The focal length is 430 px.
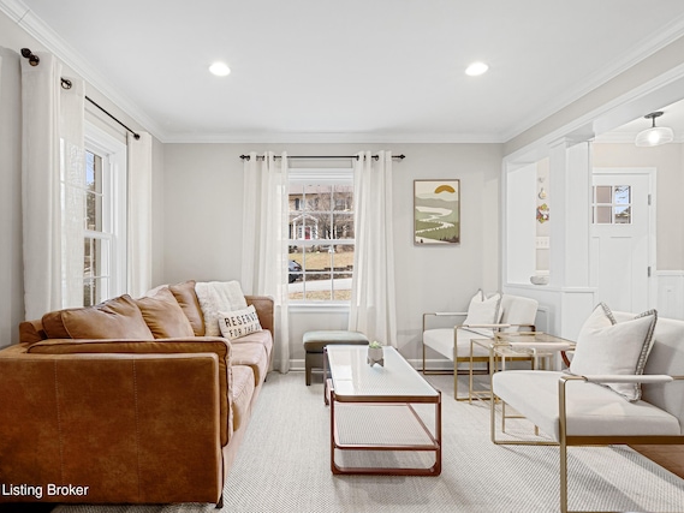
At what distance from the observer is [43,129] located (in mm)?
2317

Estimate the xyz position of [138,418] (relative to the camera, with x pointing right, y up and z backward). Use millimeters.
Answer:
(-853, -681, -1804)

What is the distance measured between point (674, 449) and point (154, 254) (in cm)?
445

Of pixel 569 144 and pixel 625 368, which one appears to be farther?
pixel 569 144

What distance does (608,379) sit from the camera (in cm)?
194

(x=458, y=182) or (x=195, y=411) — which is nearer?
(x=195, y=411)

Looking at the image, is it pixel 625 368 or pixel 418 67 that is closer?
pixel 625 368

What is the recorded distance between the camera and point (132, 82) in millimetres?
3253

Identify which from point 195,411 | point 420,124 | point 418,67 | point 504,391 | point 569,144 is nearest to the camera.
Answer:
point 195,411

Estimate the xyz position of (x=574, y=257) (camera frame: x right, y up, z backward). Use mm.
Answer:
(1958, -10, -3650)

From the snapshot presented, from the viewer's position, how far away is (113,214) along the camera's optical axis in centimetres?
368

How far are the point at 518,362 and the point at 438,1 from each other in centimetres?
344

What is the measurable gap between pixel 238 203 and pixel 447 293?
246cm

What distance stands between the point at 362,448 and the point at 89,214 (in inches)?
108

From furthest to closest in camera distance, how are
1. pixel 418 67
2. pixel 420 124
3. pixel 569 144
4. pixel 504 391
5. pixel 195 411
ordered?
pixel 420 124 → pixel 569 144 → pixel 418 67 → pixel 504 391 → pixel 195 411

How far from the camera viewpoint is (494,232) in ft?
15.4

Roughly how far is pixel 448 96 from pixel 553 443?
105 inches

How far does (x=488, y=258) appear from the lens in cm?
470

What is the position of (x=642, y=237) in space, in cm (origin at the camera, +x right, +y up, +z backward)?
(332, 21, -478)

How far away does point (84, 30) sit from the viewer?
250cm

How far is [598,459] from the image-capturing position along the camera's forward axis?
250cm

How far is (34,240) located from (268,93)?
1.99m

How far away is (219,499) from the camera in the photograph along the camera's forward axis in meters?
1.92
